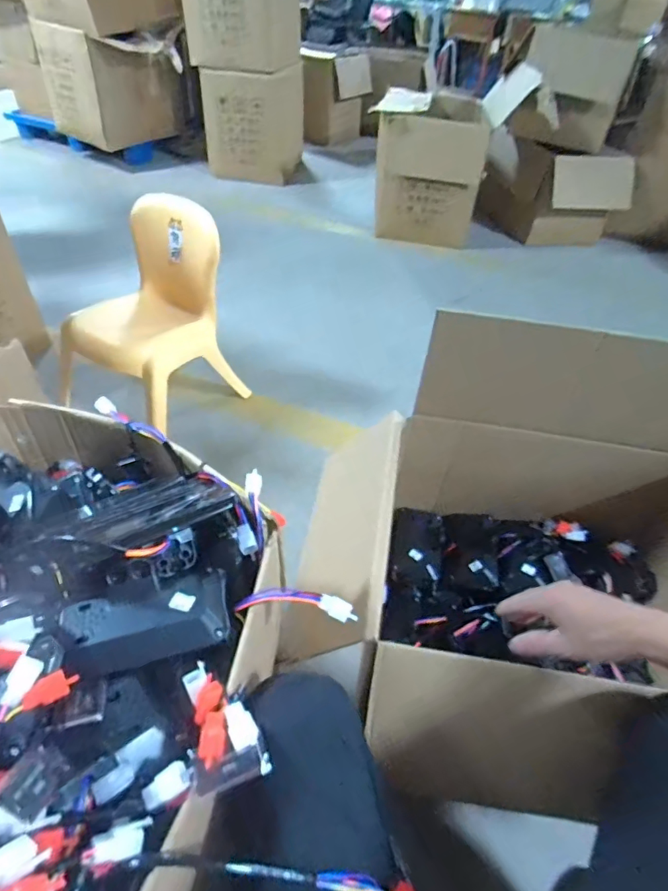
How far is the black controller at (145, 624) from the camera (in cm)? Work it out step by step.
Edges: (63, 646), (228, 606)
Real size ≈ 15.6 cm
Size in pixels = √((228 - 63)² + (646 - 606)²) = 170 px
Focal length ≈ 490 px
Distance = focal length · real size / size in pixels = 490 · 15.6 / 170 = 45.0 cm
